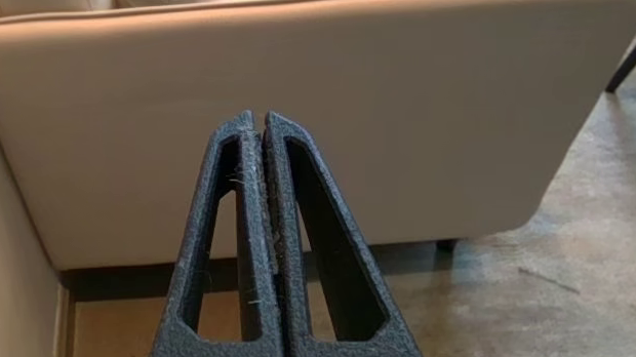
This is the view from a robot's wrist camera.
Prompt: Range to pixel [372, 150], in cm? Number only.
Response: 100.6

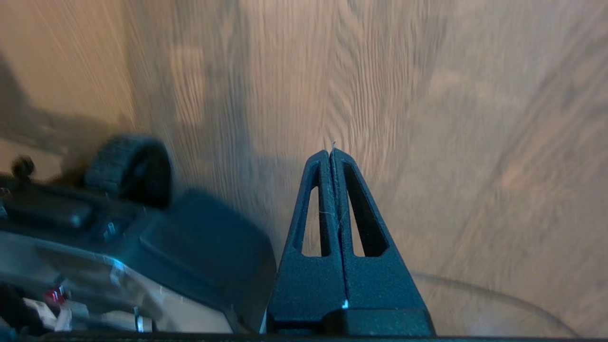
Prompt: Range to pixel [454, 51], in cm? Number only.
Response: 35.6

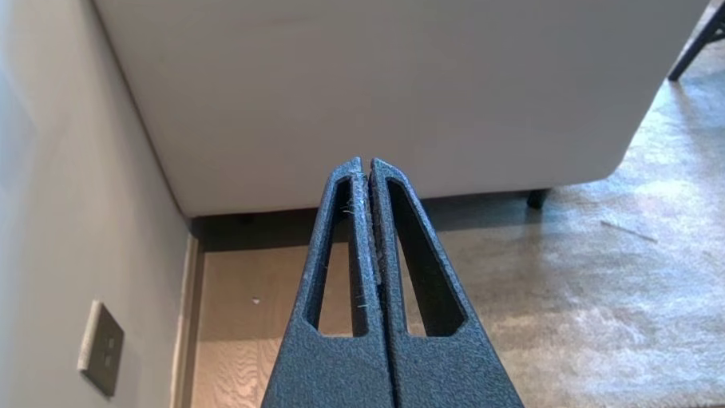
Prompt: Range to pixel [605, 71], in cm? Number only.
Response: 84.0

